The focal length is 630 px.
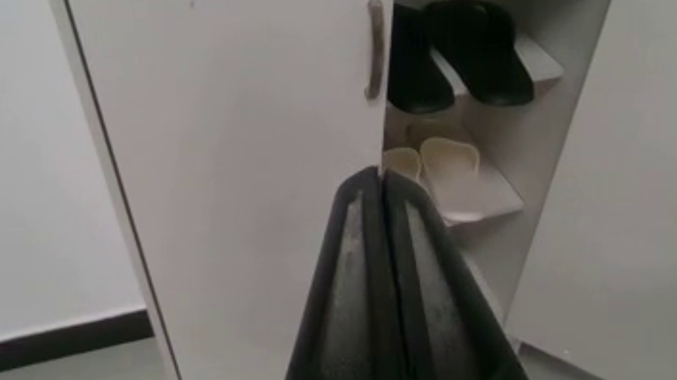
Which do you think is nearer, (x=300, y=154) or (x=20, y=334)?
(x=300, y=154)

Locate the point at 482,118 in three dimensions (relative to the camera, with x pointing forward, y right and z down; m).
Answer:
(0.968, 0.217, -0.108)

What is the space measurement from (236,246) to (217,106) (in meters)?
0.18

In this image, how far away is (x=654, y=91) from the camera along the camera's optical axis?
2.224ft

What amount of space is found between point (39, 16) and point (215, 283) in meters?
0.38

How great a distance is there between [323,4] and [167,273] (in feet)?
1.05

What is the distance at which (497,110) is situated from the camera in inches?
36.29

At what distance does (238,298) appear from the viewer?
0.72 metres

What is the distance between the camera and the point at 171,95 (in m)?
0.53

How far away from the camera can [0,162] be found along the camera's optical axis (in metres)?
0.85

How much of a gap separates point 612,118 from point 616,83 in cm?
4.2

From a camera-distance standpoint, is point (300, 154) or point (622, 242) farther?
point (622, 242)

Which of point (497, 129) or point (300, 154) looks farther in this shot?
point (497, 129)

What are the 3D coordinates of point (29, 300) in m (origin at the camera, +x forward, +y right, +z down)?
(1.025, -0.512, 0.183)

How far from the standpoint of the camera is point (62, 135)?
0.86 metres

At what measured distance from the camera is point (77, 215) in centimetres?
94.8

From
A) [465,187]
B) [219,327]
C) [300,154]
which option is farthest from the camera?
[465,187]

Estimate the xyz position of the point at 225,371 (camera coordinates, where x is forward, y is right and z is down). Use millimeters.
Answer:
(807, -148, 236)

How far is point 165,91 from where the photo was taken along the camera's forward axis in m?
0.52

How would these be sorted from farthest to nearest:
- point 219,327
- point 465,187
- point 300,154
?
point 465,187, point 219,327, point 300,154

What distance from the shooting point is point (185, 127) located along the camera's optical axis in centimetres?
55.3

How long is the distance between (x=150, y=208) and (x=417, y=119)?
51.8 centimetres

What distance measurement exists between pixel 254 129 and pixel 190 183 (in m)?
0.08
